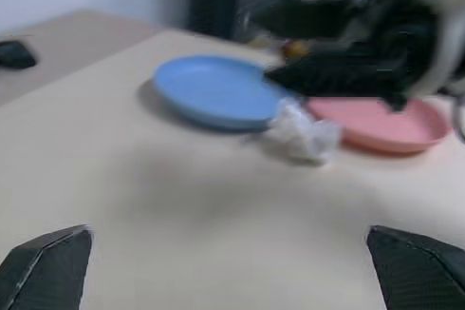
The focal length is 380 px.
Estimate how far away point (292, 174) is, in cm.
38.7
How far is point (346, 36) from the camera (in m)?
0.272
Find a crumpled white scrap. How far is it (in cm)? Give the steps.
Location: (302, 135)
Edges: (273, 117), (330, 151)
Size in the image = √((330 − 273)² + (151 − 117)²) = 66 px
Actual size ≈ 7.3 cm
Distance = focal length × actual size / size in the image = 380 × 7.3 / 66 = 42.0 cm
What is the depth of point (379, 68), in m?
0.216
